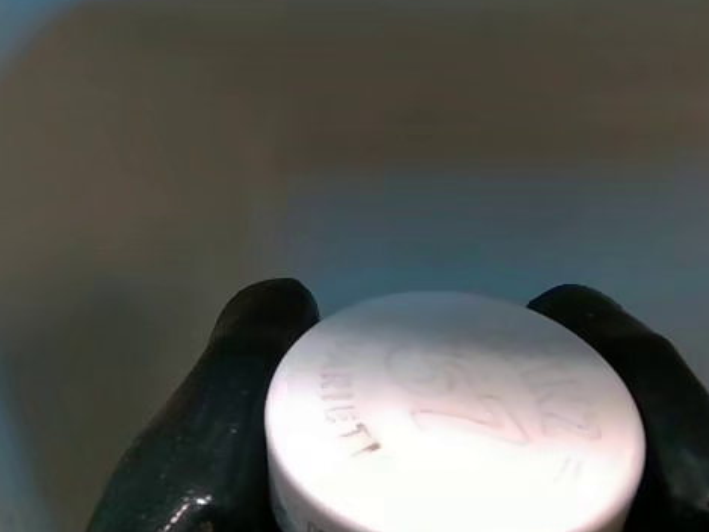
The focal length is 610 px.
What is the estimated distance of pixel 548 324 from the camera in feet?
0.222

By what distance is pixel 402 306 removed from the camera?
0.229 ft

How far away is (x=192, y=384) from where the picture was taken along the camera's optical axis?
67 mm

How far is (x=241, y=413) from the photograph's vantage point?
2.42 inches

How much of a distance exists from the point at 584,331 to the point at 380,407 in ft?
0.100

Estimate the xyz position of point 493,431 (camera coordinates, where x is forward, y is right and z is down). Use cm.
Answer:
(5.7, 1.3, 1.6)

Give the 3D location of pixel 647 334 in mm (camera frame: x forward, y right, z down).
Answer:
(72, 35, 8)

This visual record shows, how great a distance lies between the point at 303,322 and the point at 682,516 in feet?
0.154

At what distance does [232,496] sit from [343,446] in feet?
0.035

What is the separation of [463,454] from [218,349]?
0.031 m

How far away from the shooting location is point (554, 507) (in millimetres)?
53

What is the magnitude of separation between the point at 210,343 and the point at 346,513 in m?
0.031

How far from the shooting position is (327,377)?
2.42 inches

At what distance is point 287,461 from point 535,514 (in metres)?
0.022

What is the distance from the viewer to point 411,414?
58mm

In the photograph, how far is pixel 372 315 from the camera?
69 mm

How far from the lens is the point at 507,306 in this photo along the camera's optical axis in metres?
0.070

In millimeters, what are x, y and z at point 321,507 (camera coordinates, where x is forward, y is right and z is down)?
(53, -3, 21)
